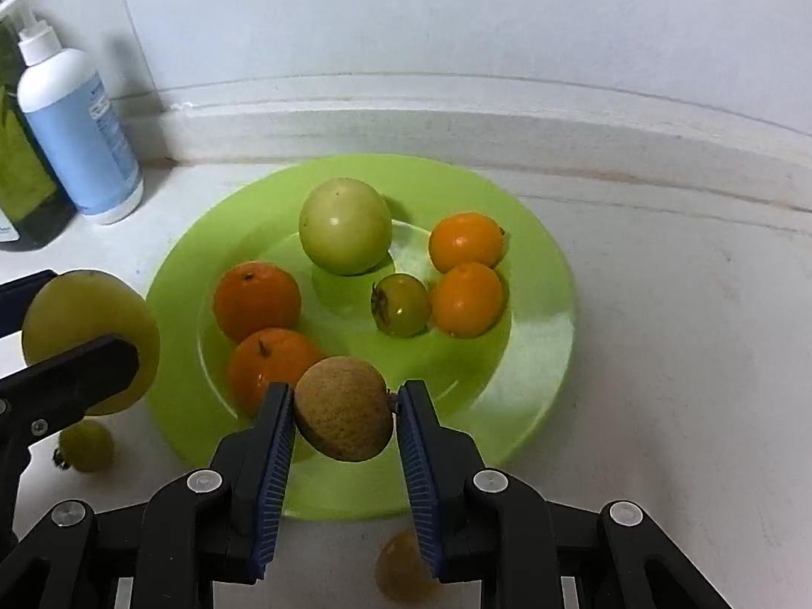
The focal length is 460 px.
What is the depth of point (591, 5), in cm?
21.7
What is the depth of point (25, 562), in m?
0.05
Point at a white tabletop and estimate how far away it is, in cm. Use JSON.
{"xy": [713, 369], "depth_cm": 18.2}
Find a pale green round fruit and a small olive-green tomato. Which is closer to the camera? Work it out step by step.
Pale green round fruit: pixel (345, 225), depth ≈ 22.8 cm
Small olive-green tomato: pixel (401, 305), depth ≈ 20.5 cm
Depths: 20.5 < 22.8
Closer to the camera: small olive-green tomato
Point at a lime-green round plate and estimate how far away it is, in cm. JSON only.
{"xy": [534, 354], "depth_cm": 19.1}
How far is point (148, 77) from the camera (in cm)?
32.3
